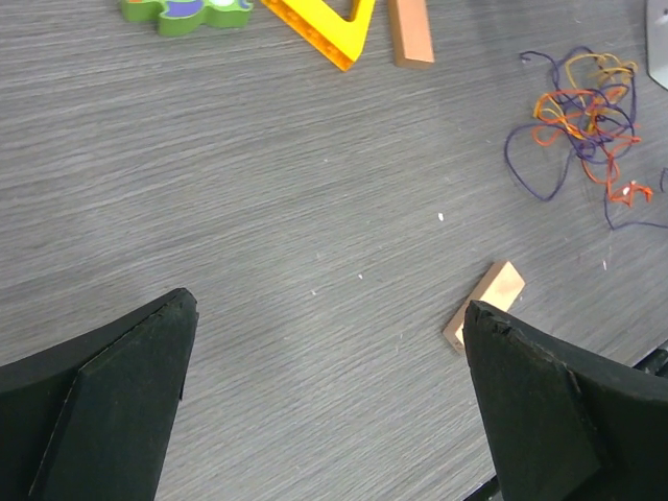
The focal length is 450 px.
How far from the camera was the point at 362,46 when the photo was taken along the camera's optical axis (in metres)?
0.315

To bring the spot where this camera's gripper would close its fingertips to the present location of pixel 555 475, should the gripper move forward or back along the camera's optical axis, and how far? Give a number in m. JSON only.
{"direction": "back", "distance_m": 0.062}

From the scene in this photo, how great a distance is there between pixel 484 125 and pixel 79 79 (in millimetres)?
282

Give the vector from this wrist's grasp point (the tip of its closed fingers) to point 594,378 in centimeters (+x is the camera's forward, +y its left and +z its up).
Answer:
(-7.1, -4.8, -0.4)

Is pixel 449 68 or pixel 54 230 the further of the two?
pixel 449 68

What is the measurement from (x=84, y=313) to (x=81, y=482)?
163 millimetres

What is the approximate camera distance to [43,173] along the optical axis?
0.225 meters

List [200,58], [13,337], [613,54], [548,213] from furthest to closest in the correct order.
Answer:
[613,54] > [548,213] > [200,58] > [13,337]

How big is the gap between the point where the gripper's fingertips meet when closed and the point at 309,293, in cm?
13.0

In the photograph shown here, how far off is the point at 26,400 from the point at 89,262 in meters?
0.180

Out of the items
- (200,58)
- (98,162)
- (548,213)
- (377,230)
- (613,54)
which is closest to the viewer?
(98,162)

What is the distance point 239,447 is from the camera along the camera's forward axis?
25.0 cm

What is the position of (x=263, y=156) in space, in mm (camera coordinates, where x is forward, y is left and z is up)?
(275, 43, 58)

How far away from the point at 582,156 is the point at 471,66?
0.458 feet

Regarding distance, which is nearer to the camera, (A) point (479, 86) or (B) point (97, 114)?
(B) point (97, 114)

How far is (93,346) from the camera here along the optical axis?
9.6cm

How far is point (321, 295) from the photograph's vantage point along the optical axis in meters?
0.281

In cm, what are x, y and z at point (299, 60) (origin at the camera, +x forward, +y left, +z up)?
(29.3, 2.3, 12.4)

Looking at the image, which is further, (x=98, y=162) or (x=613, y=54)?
(x=613, y=54)

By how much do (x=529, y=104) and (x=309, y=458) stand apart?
329mm

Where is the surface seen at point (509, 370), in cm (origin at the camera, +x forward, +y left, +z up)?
(10.9, -4.3, -2.9)

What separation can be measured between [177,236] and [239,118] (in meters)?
0.081

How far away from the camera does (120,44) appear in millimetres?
247

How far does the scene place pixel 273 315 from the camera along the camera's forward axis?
0.267 metres

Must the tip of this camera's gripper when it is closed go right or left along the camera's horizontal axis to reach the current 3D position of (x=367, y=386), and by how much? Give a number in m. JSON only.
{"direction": "right", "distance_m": 0.024}

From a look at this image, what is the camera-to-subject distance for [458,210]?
336 millimetres

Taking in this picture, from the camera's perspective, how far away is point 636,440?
0.064 meters
